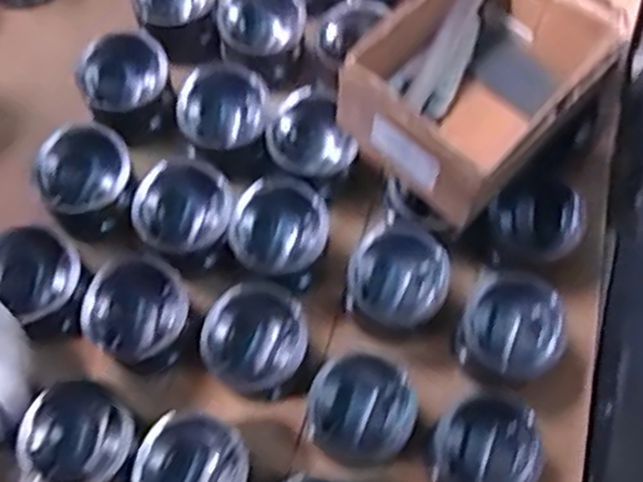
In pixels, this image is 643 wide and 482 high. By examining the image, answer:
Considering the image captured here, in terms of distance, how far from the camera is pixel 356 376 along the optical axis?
623 mm

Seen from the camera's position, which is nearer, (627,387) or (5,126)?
(627,387)

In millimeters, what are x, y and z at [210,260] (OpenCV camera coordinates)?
(-97, 17, 664)

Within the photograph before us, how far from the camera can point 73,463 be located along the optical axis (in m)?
0.59

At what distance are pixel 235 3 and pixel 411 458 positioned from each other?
465 millimetres

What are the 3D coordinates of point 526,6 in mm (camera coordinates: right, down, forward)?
(179, -204, 658)

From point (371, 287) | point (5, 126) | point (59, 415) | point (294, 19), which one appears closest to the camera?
point (59, 415)

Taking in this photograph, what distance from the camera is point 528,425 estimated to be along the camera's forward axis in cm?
59.2

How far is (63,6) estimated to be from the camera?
2.671 ft

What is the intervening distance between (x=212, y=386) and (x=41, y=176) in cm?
23.9

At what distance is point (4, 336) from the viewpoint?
50.9 centimetres

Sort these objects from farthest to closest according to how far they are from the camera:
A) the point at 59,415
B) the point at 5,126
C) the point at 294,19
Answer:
the point at 5,126 > the point at 294,19 > the point at 59,415

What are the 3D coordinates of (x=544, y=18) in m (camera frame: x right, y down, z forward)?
(0.192, -0.191, 0.646)

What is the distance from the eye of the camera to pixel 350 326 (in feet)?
2.26

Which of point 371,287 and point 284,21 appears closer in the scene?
point 371,287

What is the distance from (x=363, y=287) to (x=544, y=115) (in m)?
0.20

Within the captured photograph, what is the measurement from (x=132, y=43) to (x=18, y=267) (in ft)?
0.78

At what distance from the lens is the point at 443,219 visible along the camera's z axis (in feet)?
2.12

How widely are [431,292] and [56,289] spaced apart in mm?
314

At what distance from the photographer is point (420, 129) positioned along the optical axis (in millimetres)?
578

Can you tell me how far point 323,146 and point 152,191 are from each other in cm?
16.6

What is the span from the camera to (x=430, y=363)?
0.68m

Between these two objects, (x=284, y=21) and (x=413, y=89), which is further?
(x=284, y=21)
